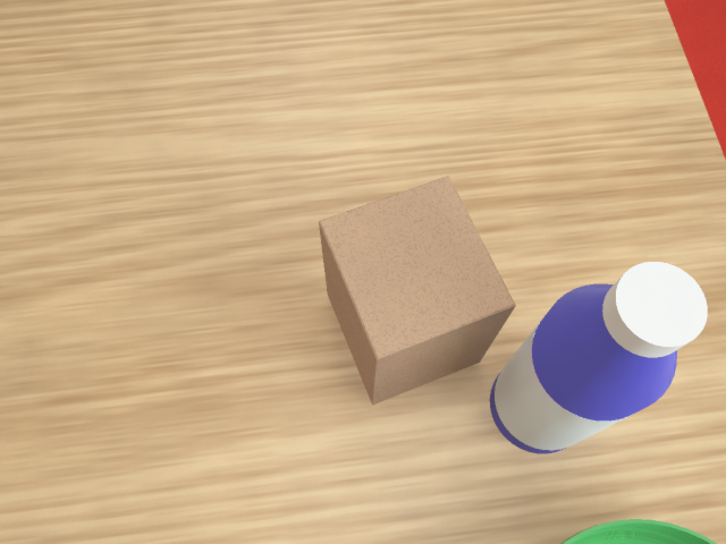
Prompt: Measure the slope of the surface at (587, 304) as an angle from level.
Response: 67 deg

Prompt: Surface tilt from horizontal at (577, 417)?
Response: 90 deg

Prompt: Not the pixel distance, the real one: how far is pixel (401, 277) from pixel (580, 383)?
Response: 89 millimetres

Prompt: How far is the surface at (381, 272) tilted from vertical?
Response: 90 deg

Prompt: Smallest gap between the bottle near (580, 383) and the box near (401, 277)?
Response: 12 millimetres

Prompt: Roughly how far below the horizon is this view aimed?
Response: 67 deg

